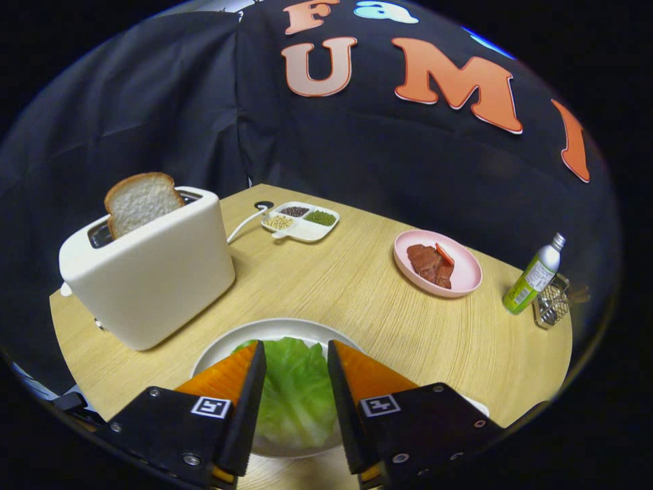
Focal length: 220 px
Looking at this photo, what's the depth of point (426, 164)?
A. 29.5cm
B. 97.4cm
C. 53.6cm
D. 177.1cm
C
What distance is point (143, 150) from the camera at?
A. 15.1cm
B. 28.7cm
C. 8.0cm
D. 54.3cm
D
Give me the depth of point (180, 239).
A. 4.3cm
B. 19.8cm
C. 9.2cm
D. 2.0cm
B
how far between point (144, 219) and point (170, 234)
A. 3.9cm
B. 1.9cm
A
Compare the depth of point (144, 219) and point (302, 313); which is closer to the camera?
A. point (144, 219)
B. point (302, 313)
A
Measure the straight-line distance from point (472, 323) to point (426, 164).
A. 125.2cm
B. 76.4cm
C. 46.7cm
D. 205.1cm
C
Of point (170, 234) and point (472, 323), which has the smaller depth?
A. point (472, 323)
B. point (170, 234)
B
